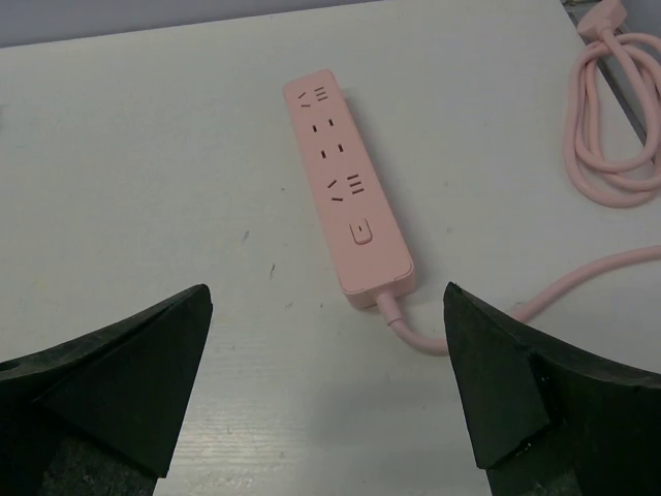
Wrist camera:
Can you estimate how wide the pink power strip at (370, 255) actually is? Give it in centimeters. About 4.2 cm.
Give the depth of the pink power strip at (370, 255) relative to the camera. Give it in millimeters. About 235 mm.
